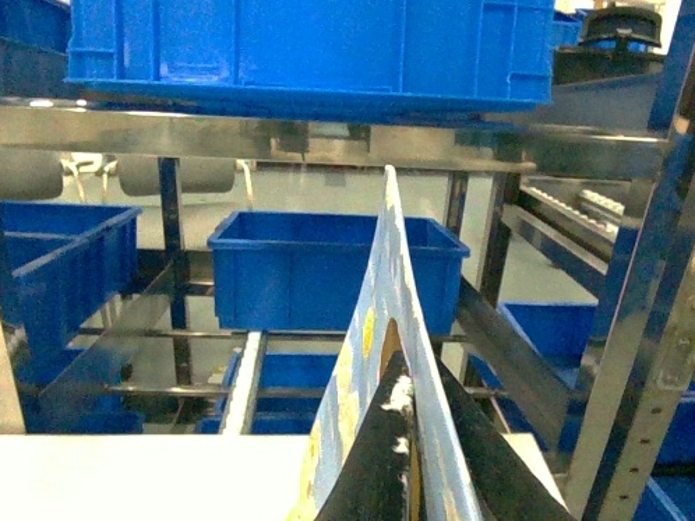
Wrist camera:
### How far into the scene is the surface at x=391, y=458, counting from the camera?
7.2 cm

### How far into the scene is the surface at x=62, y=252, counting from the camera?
85.7 cm

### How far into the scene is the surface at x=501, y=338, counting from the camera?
99.4 cm

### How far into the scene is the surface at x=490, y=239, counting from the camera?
117.4 cm

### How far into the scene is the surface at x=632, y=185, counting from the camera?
55.2 cm

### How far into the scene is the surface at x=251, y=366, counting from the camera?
89.5 cm

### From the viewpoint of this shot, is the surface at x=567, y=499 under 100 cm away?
yep

